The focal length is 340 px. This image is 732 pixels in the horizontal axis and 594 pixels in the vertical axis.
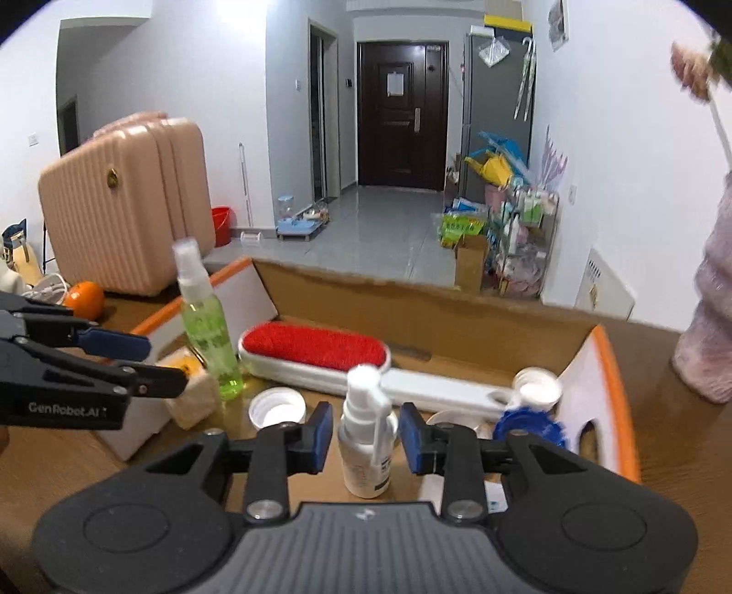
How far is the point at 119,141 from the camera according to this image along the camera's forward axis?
0.857 ft

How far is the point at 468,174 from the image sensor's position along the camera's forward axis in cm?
246.4

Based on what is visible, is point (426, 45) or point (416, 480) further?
point (426, 45)

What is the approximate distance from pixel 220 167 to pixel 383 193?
2244 mm

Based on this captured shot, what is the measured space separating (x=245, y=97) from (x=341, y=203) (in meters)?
1.795

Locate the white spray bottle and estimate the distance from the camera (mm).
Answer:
[366, 438], 132 mm

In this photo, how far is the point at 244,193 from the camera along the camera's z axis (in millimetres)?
2500

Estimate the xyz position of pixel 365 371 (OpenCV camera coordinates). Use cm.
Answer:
(-0.1, 1.6, 12.9)

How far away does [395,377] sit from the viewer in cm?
24.9

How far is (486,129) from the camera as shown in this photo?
86.00 inches

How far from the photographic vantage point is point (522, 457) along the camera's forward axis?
7.4 cm

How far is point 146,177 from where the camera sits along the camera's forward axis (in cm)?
30.2

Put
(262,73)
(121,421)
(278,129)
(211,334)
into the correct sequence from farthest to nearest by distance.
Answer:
(278,129) → (262,73) → (211,334) → (121,421)

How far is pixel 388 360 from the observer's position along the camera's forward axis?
0.259 meters

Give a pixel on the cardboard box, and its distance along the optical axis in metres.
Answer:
[412,315], 0.283 metres

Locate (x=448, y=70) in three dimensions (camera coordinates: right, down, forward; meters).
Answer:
(0.988, -3.213, 3.213)

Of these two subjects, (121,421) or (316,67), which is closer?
(121,421)

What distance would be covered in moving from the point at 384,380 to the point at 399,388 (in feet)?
0.041

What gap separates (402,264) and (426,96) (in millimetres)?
2811
